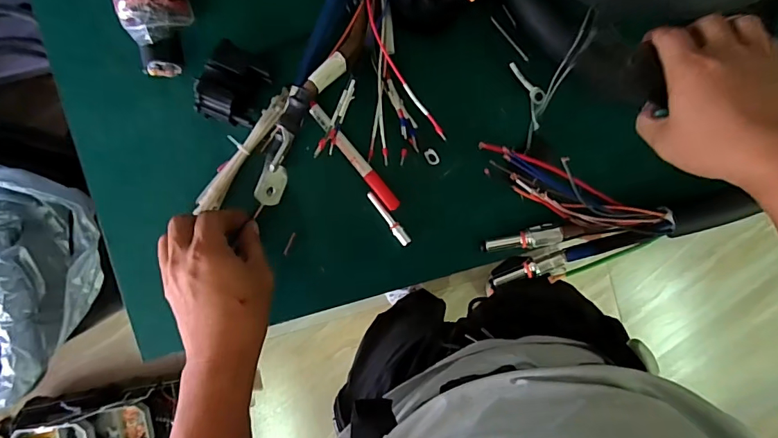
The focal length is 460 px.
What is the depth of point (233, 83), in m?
0.349
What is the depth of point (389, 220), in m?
0.409
